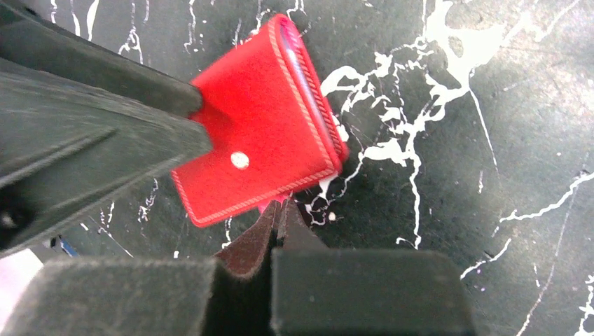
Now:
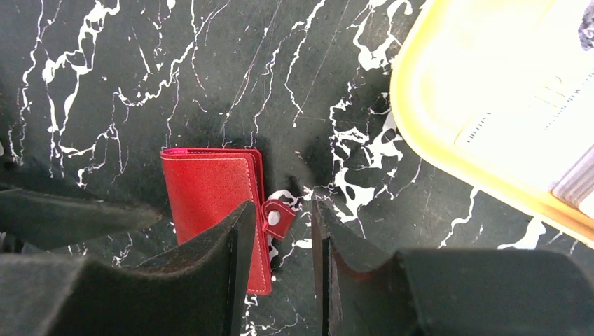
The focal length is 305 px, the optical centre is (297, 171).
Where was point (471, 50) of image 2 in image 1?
out of view
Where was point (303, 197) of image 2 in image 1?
[375, 72]
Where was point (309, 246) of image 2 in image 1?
[385, 154]
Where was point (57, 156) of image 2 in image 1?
hidden
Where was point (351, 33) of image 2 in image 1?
out of view
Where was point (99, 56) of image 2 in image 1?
out of view
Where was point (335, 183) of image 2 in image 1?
[426, 36]
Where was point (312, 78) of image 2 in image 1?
out of view
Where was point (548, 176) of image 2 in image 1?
out of view
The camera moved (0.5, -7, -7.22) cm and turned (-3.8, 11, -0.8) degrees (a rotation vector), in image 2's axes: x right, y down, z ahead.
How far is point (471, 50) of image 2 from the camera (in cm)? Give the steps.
Match in image 1: out of view, so can't triangulate
Depth ≈ 15.1 cm
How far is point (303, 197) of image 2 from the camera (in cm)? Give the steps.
Match in image 1: (375, 72)
Lens distortion: small
Corrected for the turn = (375, 72) rotated by (3.8, -11, 0.8) degrees = (317, 53)
Shift in y = 53 - 197 = -144 px
Pixels from centre = 53 - 171 = -118 px
Depth = (focal length × move down - pixels from centre × move ahead) / shift = (305 × (-7) - (-118) × (-7.22)) / (-144) = (-2135 - 851.96) / (-144) = -2986.96 / (-144) = 20.7 cm
